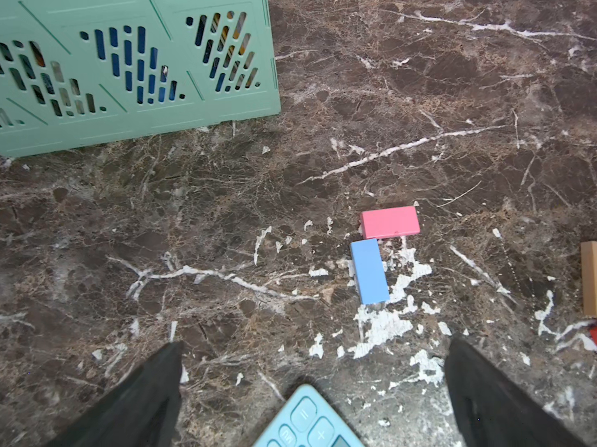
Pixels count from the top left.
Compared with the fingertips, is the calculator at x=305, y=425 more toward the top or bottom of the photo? Bottom.
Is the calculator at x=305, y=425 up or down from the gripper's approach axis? Down.
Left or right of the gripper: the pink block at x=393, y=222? Right.
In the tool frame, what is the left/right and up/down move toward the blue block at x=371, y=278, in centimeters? Right: 5.8 cm, then down: 10.6 cm.
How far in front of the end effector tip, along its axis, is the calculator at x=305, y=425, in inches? 2.9 in.
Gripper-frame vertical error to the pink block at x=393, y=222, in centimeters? Down: 6.7 cm.
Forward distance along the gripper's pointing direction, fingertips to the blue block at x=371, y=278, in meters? 0.156 m.
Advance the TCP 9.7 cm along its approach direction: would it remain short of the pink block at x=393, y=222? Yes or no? Yes.
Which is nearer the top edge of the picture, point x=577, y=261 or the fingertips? Point x=577, y=261.
